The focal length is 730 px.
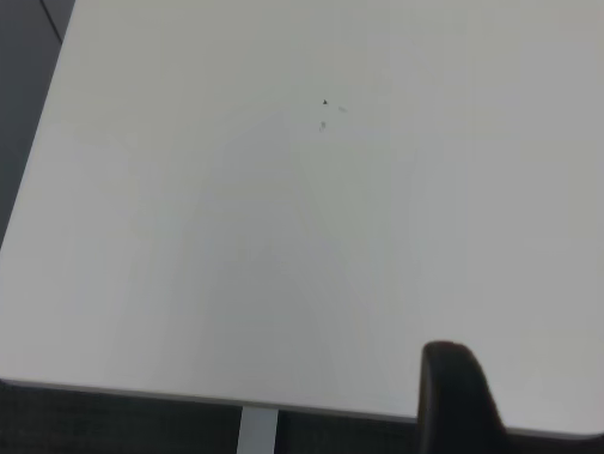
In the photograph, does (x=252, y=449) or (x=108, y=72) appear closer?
(x=108, y=72)

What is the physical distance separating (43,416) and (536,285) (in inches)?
44.10

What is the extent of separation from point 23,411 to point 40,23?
701 millimetres

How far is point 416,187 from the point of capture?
52.9 cm

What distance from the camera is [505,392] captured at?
46.0 cm

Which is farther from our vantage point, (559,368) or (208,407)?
(208,407)

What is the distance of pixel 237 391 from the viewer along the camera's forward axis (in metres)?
0.465

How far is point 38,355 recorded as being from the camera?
0.480 meters

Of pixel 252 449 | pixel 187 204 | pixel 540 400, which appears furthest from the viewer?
pixel 252 449

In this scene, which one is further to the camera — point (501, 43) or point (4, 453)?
point (4, 453)

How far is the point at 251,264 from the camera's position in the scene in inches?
19.86

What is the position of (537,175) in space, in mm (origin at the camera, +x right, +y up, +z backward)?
(170, 37, -531)

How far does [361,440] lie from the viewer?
132.5 centimetres

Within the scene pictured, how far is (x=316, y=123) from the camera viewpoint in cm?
55.6

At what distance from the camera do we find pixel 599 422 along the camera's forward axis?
0.450 metres

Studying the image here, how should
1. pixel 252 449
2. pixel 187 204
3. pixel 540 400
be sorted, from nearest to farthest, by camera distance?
pixel 540 400, pixel 187 204, pixel 252 449

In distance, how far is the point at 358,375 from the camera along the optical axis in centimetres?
46.7

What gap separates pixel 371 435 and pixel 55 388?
940 millimetres

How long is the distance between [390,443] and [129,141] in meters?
0.937

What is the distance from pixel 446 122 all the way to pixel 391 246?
113 millimetres

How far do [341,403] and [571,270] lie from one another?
0.180 meters

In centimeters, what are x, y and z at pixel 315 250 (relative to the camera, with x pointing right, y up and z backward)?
(0.9, -1.7, -50.8)

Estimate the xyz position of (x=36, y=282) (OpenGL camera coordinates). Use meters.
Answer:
(-0.182, -0.038, -0.504)
